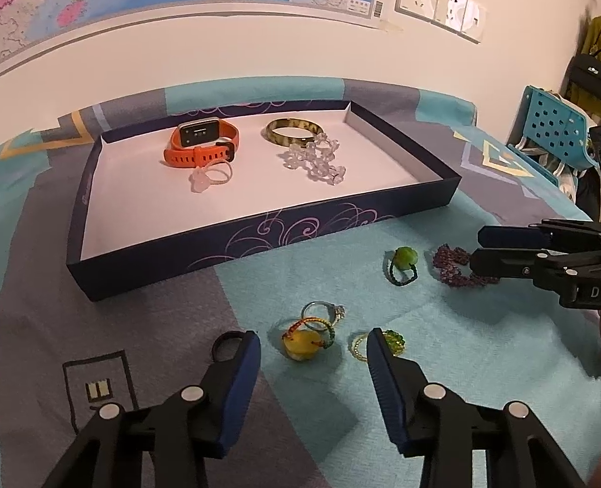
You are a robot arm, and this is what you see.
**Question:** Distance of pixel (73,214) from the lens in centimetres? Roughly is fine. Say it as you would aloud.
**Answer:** fourteen centimetres

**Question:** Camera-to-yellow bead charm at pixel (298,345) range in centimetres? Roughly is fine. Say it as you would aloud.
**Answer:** thirteen centimetres

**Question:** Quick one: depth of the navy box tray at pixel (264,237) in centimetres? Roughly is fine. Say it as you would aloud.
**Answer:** seventeen centimetres

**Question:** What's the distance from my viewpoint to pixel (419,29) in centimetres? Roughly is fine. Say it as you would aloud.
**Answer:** thirty-eight centimetres

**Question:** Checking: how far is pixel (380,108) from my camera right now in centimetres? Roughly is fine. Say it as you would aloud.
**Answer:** forty-four centimetres

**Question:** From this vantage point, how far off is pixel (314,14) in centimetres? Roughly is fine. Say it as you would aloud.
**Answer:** thirty-one centimetres

